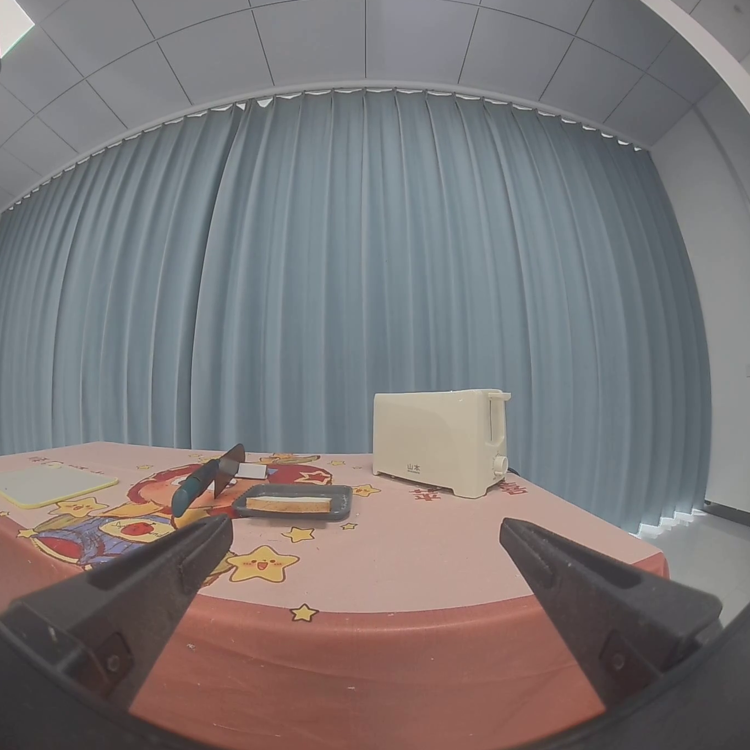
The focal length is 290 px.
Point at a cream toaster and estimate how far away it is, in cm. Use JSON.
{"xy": [441, 442], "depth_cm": 45.1}
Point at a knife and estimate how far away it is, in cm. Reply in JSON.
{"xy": [197, 481], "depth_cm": 30.1}
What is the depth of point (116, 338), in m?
1.24
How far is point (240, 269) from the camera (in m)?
1.24
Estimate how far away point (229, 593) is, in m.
0.18
